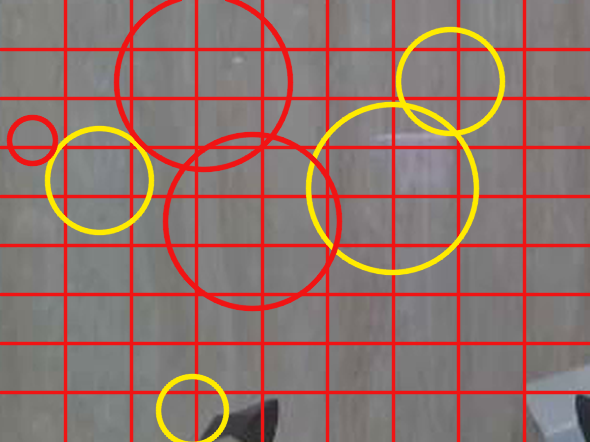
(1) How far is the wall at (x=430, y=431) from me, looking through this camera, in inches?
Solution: 20.0 in, roughly.
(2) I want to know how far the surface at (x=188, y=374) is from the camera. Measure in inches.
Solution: Maybe 21.7 in.
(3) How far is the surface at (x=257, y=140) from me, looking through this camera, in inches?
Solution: That's 21.5 in.
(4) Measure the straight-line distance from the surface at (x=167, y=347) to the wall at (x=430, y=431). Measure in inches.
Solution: Best guess: 9.1 in.
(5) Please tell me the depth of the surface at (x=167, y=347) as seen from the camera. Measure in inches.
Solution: That's 21.8 in.
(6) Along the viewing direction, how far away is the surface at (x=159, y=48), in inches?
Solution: Estimated at 22.2 in.
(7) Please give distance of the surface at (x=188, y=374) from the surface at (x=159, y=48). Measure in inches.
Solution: roughly 8.3 in
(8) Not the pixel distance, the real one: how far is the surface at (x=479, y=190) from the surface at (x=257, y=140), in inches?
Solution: Roughly 7.6 in.
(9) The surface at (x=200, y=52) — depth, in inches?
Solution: About 21.9 in.
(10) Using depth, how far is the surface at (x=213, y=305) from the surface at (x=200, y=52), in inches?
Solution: Somewhere around 6.4 in.
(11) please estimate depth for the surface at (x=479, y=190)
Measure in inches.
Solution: That's 20.1 in.
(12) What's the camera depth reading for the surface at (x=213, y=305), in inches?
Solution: About 21.6 in from the camera.
